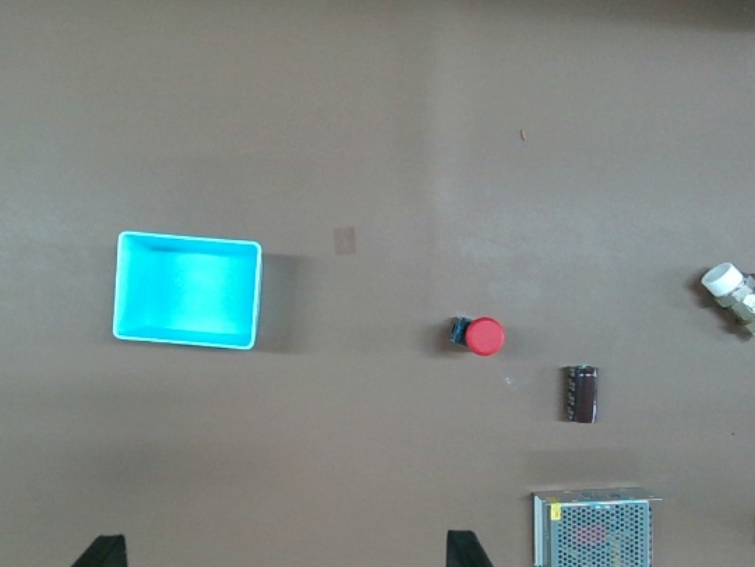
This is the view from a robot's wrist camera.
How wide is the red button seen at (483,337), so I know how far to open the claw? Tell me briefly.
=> 36 millimeters
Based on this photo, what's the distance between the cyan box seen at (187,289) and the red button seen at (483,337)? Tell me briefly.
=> About 324 millimeters, straight-line.
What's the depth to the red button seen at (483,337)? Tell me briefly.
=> Around 533 millimeters.
